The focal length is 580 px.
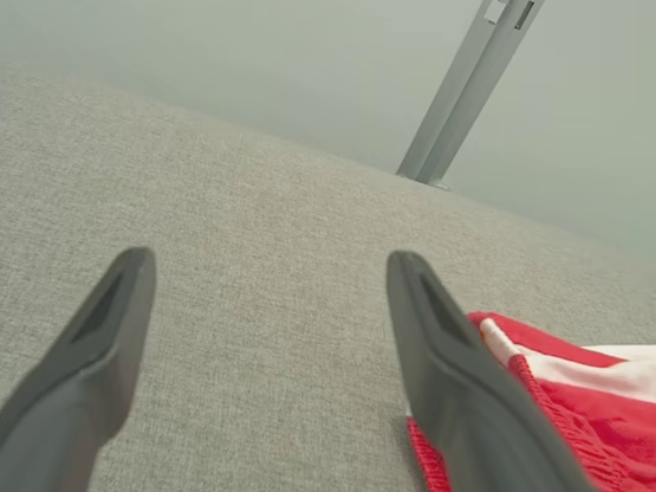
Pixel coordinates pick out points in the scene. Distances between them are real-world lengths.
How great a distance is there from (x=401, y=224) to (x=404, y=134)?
42.8 centimetres

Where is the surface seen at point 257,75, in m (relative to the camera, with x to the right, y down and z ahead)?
(-0.092, -0.223, 0.740)

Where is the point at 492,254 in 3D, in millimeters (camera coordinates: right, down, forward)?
(113, 6, 419)

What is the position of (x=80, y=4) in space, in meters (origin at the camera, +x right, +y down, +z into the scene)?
(-0.302, -0.299, 0.668)

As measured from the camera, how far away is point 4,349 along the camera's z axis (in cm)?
20.8

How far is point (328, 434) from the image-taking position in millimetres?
237

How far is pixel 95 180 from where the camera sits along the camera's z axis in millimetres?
310

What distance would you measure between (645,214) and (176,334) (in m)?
0.861

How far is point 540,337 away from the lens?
0.998ft

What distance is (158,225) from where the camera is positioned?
0.299 meters

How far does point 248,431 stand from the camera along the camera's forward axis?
224 millimetres

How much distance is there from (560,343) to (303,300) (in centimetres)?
13.3

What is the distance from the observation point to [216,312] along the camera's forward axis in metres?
0.265

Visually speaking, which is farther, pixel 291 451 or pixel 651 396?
pixel 651 396

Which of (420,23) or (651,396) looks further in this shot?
(420,23)

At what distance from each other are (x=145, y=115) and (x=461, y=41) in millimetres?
471

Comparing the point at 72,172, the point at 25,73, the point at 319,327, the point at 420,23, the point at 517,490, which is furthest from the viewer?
the point at 420,23

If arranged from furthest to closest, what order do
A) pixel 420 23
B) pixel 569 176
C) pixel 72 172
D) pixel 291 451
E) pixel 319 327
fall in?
pixel 569 176, pixel 420 23, pixel 72 172, pixel 319 327, pixel 291 451

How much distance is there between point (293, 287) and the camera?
0.983 ft

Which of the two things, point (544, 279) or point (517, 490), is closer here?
point (517, 490)

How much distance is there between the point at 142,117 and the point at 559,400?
31.7 cm

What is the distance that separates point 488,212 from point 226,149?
0.224m

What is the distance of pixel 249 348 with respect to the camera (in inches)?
10.09
